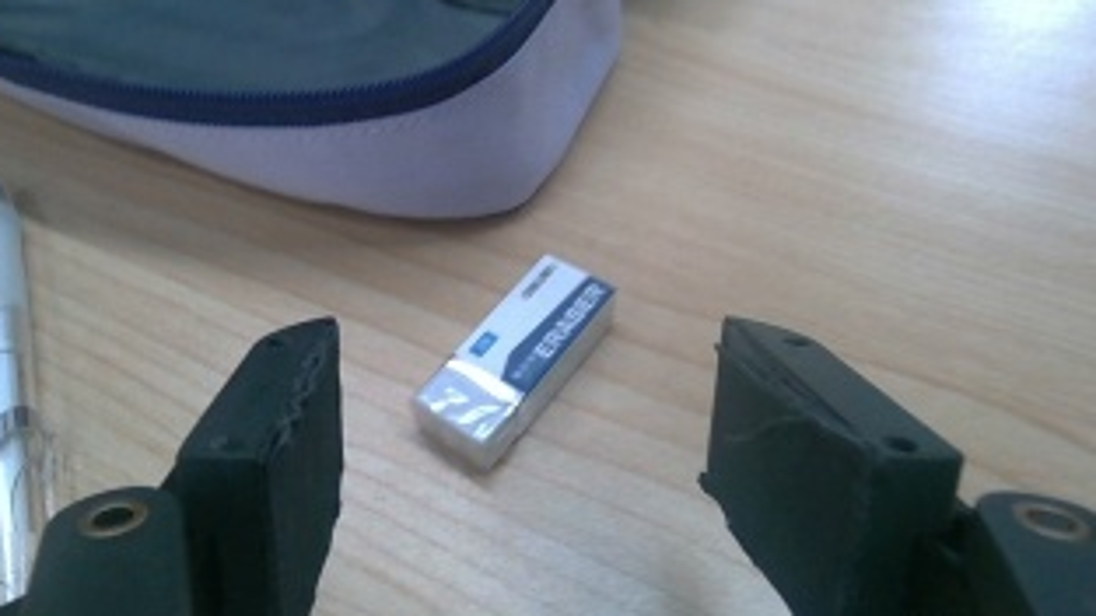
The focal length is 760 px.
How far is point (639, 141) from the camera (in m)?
0.19
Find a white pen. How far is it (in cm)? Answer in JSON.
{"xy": [15, 446], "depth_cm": 14.8}
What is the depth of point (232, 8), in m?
0.24
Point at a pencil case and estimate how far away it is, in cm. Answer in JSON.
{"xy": [358, 61], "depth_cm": 21.4}
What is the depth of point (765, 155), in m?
0.18
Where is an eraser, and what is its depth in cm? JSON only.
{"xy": [484, 397], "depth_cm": 13.9}
